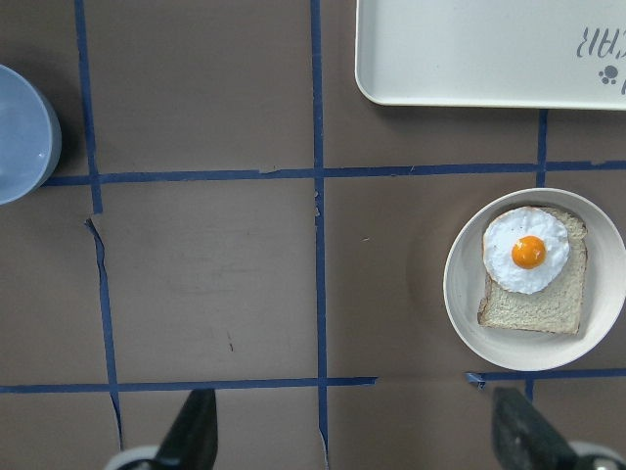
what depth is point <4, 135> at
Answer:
47.5 cm
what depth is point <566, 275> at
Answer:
49.3 cm
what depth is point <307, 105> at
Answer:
48.0 cm
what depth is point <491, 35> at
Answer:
47.1 cm
